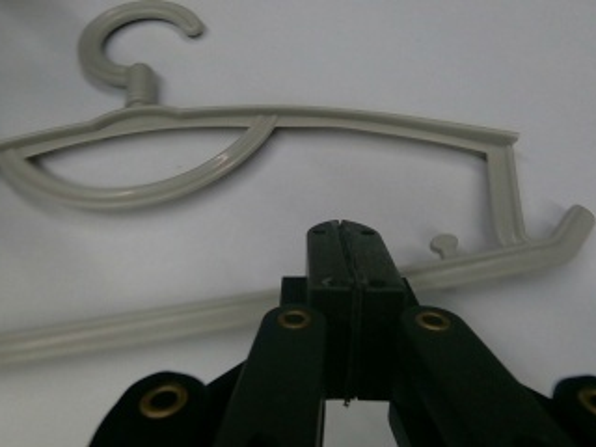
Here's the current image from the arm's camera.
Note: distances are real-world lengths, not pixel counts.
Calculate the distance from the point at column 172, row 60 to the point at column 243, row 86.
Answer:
0.043m
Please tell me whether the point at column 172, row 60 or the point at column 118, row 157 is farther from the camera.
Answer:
the point at column 172, row 60
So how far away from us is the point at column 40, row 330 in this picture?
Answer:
0.146m
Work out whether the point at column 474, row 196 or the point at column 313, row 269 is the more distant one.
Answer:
the point at column 474, row 196
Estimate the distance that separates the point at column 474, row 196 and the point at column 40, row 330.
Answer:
0.179m
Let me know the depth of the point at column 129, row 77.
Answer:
0.192m
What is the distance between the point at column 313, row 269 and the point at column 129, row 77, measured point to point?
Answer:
0.160m
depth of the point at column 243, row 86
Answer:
0.205m
